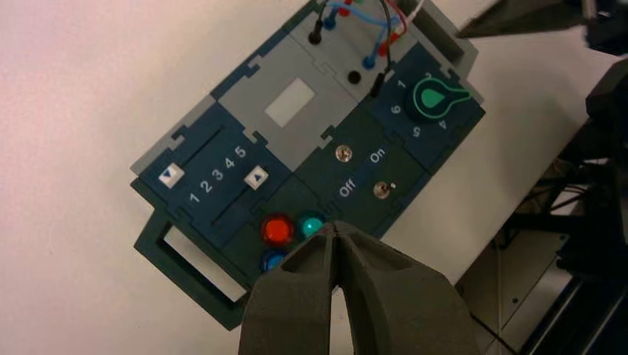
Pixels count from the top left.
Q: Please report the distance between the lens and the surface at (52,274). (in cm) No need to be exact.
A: 34 centimeters
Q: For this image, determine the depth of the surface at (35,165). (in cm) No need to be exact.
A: 35 centimeters
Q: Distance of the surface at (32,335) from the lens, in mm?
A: 336 millimeters
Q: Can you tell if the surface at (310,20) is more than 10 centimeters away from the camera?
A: yes
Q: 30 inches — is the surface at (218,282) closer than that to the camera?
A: yes
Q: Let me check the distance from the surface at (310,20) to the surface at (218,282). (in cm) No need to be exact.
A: 30 centimeters
